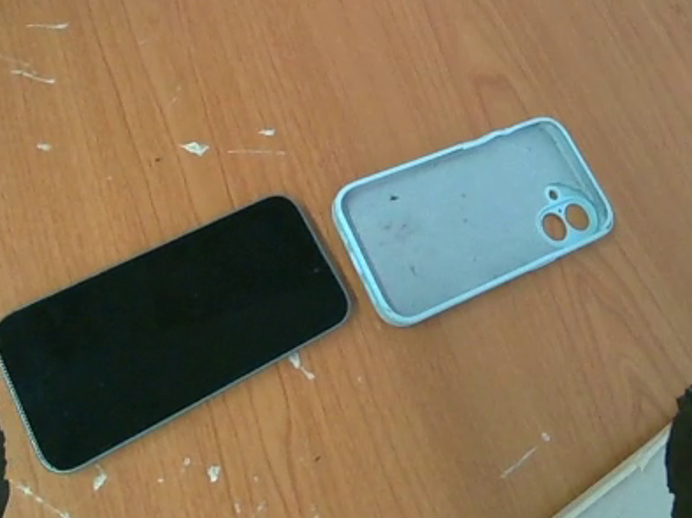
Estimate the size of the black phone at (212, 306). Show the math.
Physical span ~ 14.6 cm
Endpoints: (17, 404), (324, 251)
Span in the image = sqrt((324 - 17)**2 + (404 - 251)**2) = 343 px
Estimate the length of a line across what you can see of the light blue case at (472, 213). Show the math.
Physical span ~ 7.7 cm
Endpoints: (443, 149), (503, 282)
Span in the image = sqrt((503 - 443)**2 + (282 - 149)**2) = 146 px
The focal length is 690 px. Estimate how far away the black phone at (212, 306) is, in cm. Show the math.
Distance from the camera = focal length * physical span / span in the image = 690 * 14.6 / 343 = 29.4 cm
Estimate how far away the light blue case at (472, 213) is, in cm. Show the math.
Distance from the camera = focal length * physical span / span in the image = 690 * 7.7 / 146 = 36.4 cm
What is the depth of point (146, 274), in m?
0.309
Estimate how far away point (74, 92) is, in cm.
33.8
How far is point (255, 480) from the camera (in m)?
0.294
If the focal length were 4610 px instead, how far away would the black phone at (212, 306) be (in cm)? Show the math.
Distance from the camera = focal length * physical span / span in the image = 4610 * 14.6 / 343 = 196.2 cm
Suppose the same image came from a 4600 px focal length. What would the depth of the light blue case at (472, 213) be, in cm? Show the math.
Distance from the camera = focal length * physical span / span in the image = 4600 * 7.7 / 146 = 242.6 cm
